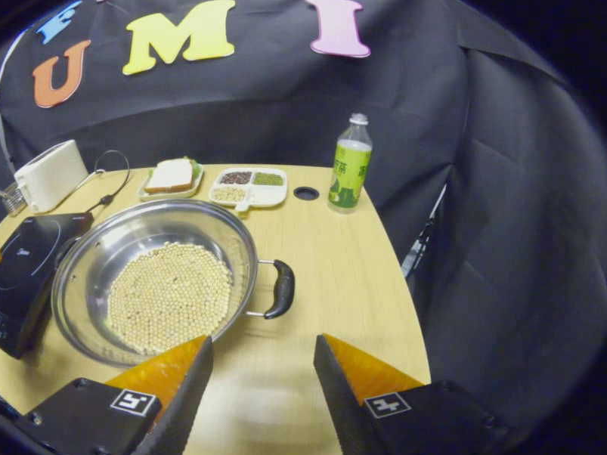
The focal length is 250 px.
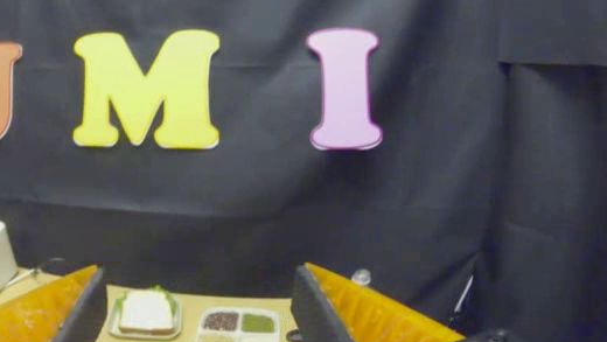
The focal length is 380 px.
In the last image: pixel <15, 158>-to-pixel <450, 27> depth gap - 13.7 centimeters
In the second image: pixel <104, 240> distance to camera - 84.2 centimeters
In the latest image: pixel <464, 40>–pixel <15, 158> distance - 122.3 centimeters
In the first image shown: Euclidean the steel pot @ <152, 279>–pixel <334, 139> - 66.3 centimeters
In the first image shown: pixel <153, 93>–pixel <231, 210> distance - 54.4 centimeters
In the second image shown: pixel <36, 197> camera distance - 77.7 centimeters
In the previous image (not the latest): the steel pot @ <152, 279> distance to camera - 30.1 centimeters
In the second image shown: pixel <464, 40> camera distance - 88.9 centimeters
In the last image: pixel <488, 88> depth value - 92.0 centimeters
